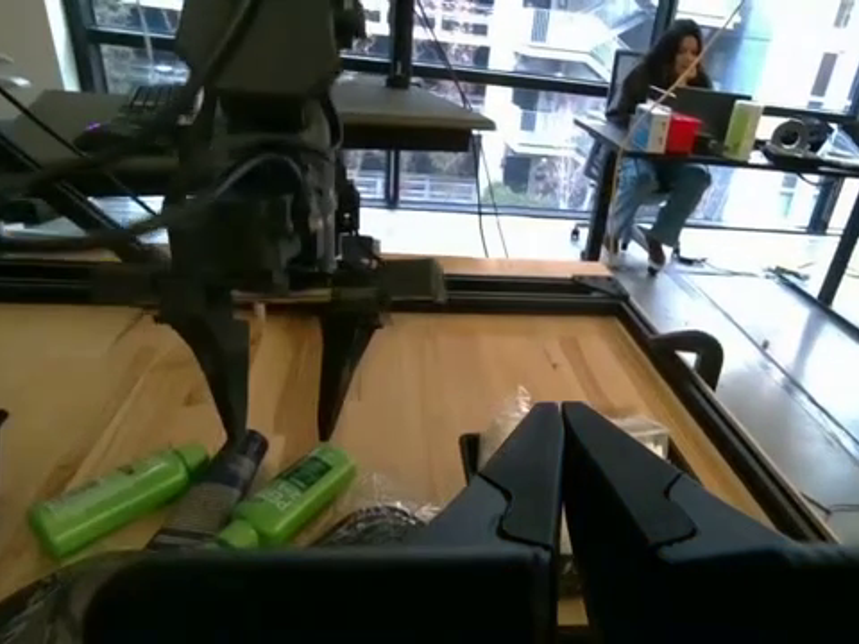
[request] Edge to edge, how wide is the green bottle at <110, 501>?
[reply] 3.3 centimeters
